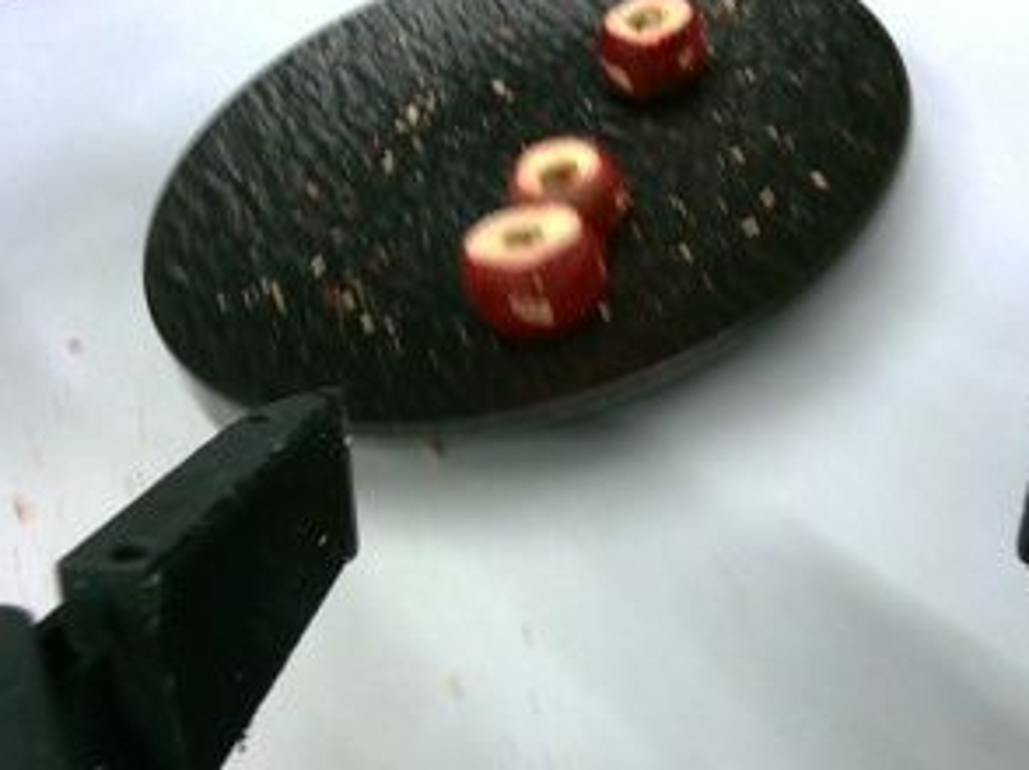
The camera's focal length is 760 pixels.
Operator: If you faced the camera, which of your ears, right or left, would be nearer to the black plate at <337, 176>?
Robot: Right
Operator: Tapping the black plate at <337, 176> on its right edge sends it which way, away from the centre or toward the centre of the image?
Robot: Away from the centre
